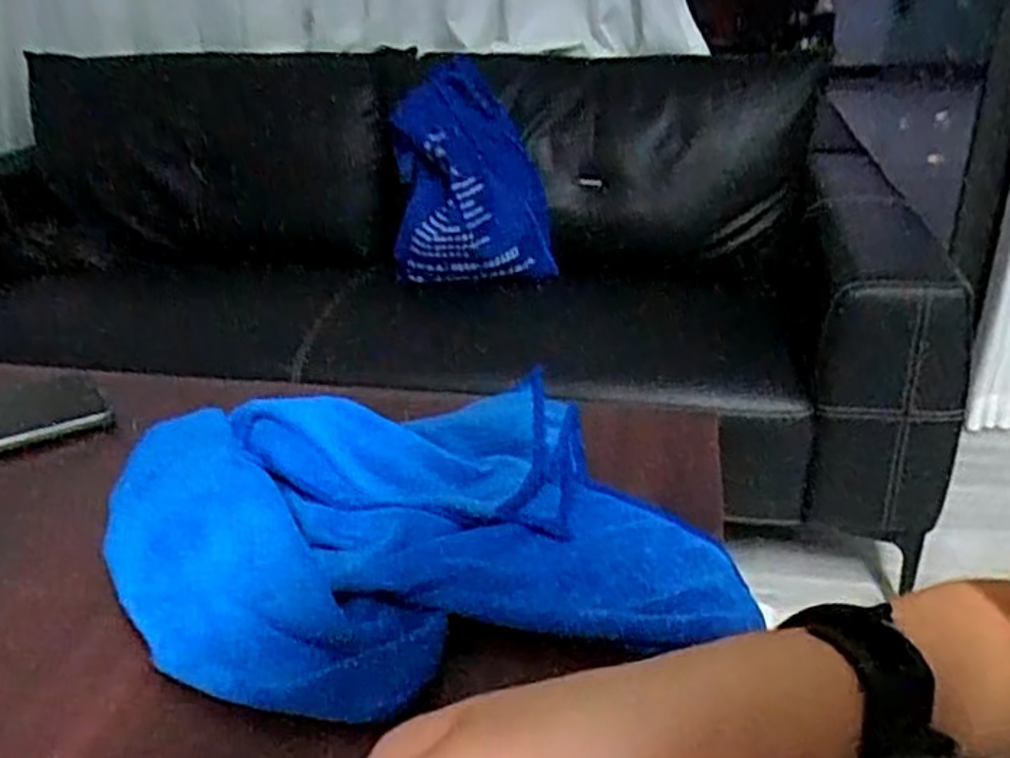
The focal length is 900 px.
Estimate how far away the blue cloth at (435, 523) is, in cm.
41.8
